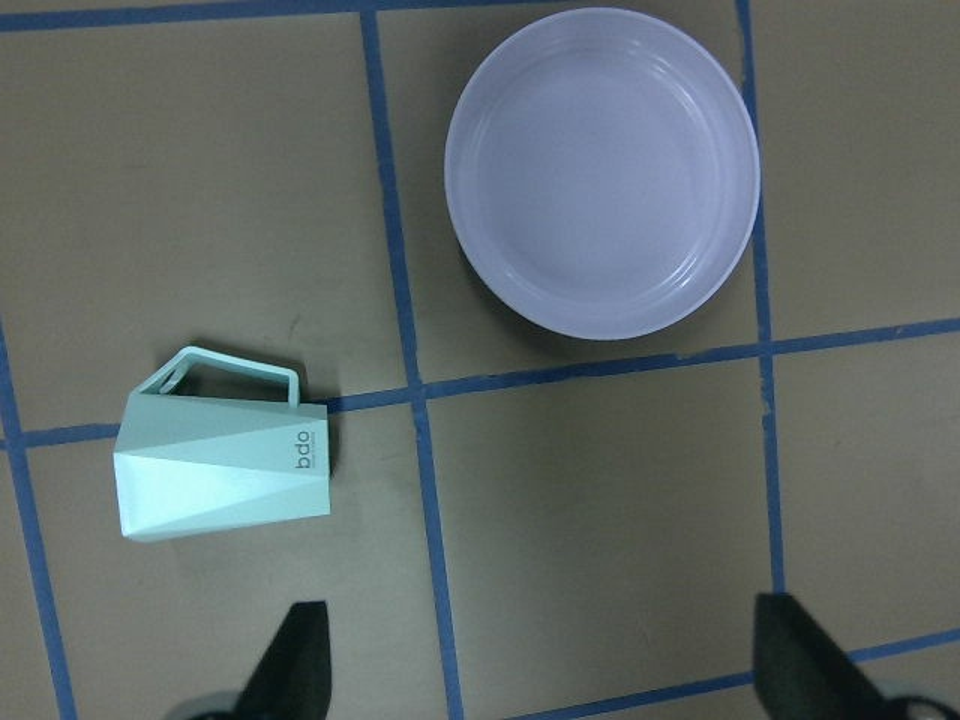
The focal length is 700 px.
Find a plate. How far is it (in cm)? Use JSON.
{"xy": [602, 164], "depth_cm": 44.5}
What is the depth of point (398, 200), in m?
0.436
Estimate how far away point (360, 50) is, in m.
0.422
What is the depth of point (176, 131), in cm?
41.3
